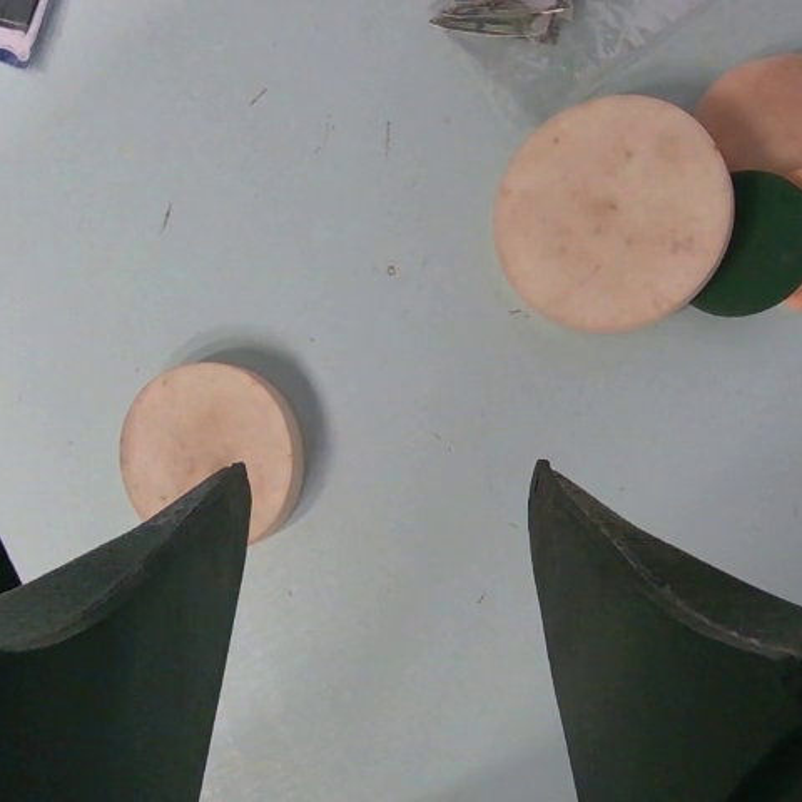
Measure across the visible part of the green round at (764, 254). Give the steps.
Actual size ≈ 4.8 cm
Edge pixels: (746, 314), (788, 180)
Apparent size = √((788 − 746)² + (314 − 180)²) = 140 px
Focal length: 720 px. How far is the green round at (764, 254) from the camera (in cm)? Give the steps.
Depth = focal length × actual size ÷ apparent size = 720 × 4.8 ÷ 140 = 24.7 cm
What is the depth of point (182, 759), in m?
0.103
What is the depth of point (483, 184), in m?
0.302
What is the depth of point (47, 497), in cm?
36.4
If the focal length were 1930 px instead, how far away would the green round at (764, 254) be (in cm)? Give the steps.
Depth = focal length × actual size ÷ apparent size = 1930 × 4.8 ÷ 140 = 66.2 cm
